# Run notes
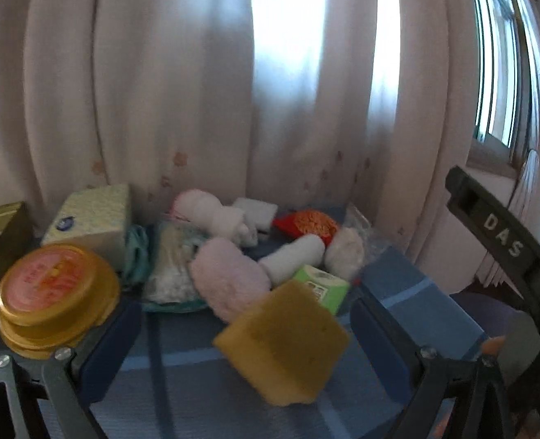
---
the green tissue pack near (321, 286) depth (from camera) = 202 mm
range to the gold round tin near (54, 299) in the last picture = 113 mm
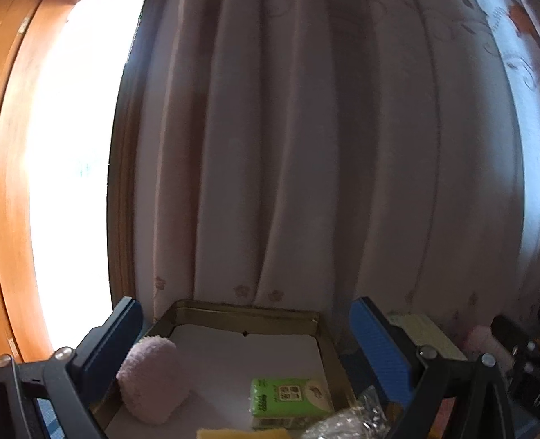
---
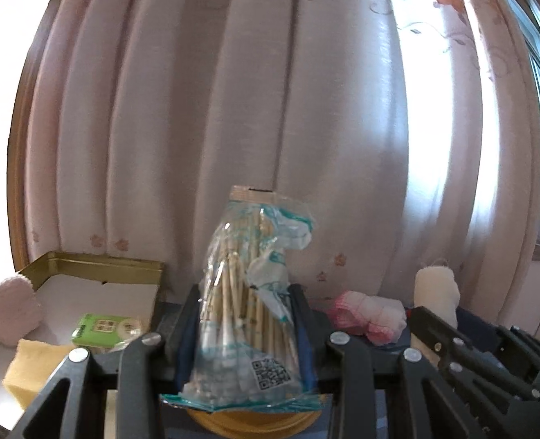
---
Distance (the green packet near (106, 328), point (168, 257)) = 140 mm
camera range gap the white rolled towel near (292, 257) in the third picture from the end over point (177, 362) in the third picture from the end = 85 mm
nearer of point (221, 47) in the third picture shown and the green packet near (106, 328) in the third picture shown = the green packet near (106, 328) in the third picture shown
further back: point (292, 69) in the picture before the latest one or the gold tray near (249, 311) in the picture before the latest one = the gold tray near (249, 311) in the picture before the latest one
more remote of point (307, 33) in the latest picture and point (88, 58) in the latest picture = point (307, 33) in the latest picture
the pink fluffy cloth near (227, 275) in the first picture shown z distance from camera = 178 mm
